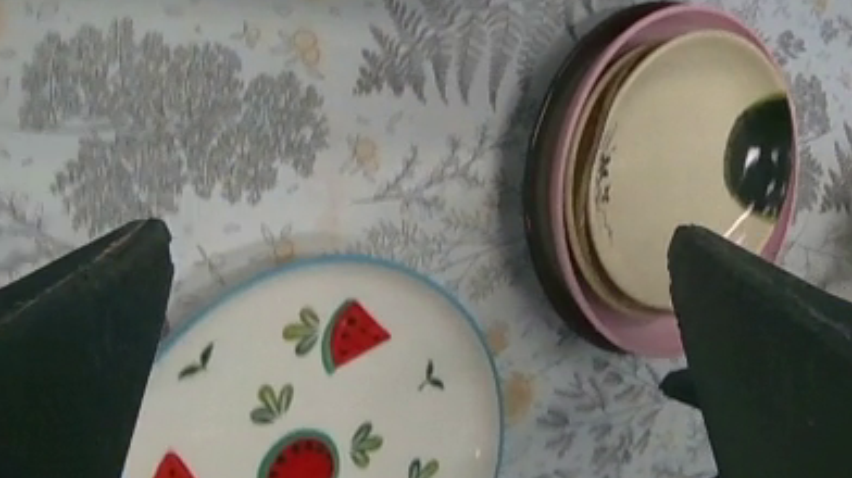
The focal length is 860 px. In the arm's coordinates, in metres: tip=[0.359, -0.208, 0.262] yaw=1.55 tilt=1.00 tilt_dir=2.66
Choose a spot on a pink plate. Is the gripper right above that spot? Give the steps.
Pink plate: at (648, 337)
Going straight down, the gripper lands at: (96, 171)
Offset right in the picture ≈ 0.280 m
Offset up in the picture ≈ -0.099 m
Picture right, in the arm's axes = (cos(yaw), sin(yaw)) = (cos(1.55), sin(1.55)) = (0.021, 1.000)
Picture up, in the arm's axes = (-sin(yaw), cos(yaw)) = (-1.000, 0.021)
Move = offset right * picture right + offset up * picture up = 0.280 * (0.021, 1.000) + (-0.099) * (-1.000, 0.021) = (0.105, 0.278) m
Target = tip + move = (0.359, -0.208) + (0.105, 0.278) = (0.464, 0.070) m
Length of the move = sqrt(0.105^2 + 0.278^2) = 0.297 m
Lined up (within 0.02 m)? 0.297 >= 0.02, so no
